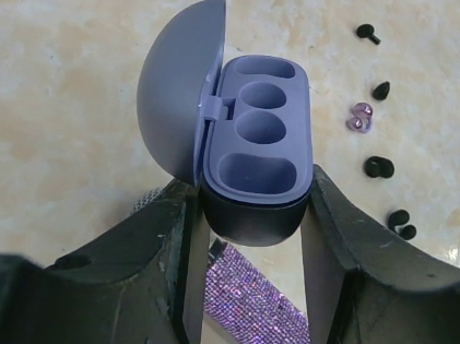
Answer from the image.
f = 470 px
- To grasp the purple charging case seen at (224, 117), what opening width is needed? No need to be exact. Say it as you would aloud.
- six centimetres
